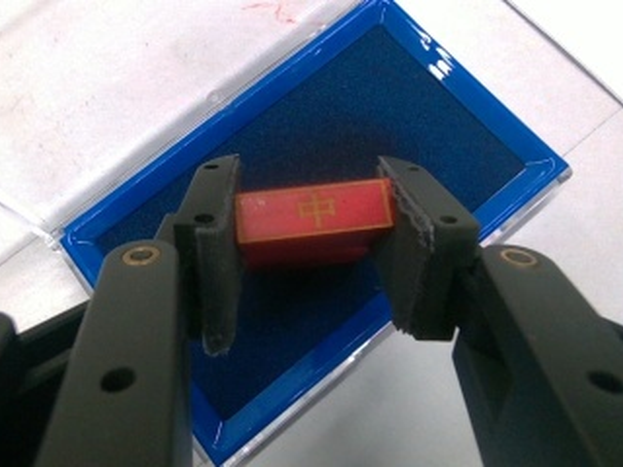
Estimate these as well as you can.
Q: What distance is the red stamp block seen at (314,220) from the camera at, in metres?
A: 0.096
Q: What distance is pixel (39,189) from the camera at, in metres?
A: 0.141
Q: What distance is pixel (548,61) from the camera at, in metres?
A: 0.155
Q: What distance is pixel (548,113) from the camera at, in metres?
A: 0.151
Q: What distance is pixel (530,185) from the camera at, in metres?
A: 0.128
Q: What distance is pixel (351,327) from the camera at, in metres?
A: 0.119
